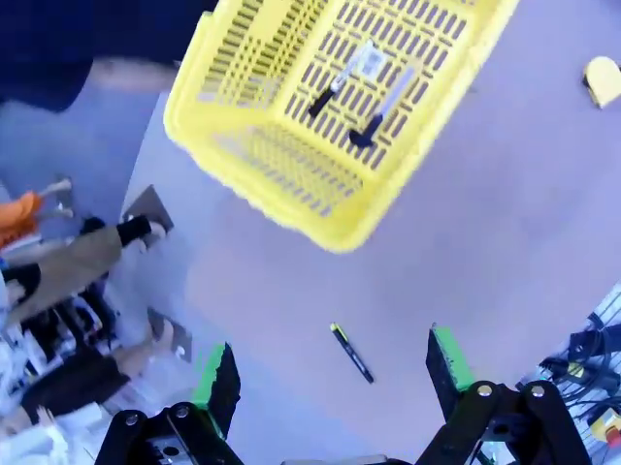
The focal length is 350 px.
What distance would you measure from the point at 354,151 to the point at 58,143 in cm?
264.7

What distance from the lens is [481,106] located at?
0.405 metres

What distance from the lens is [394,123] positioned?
0.448 m

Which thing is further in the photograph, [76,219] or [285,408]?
[76,219]

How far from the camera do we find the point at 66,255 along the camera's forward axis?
1.381 m

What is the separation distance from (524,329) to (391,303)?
0.723ft

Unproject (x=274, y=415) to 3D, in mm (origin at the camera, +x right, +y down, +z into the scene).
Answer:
(-257, 1068, 2034)

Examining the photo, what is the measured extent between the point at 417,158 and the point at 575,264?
0.340 metres

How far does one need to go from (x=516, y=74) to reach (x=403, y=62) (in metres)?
0.158

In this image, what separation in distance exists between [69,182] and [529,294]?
279.5 cm

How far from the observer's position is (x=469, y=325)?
500 mm

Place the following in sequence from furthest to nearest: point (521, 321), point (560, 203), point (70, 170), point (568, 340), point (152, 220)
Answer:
1. point (70, 170)
2. point (152, 220)
3. point (568, 340)
4. point (521, 321)
5. point (560, 203)

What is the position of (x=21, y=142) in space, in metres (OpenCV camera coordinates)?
(-2.679, -0.951, 2.293)

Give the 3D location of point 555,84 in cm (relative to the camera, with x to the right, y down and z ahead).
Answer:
(32.3, -21.8, 35.5)

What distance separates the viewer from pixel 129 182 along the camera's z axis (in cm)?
187.9

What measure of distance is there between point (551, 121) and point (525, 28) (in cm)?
13.4

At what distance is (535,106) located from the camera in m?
0.376

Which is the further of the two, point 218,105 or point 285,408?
point 285,408

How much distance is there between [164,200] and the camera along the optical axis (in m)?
1.816

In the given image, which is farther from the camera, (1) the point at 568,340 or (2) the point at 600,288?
(1) the point at 568,340

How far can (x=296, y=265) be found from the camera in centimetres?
57.9

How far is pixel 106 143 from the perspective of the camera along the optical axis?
1.883m

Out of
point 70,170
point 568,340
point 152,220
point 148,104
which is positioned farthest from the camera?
point 70,170
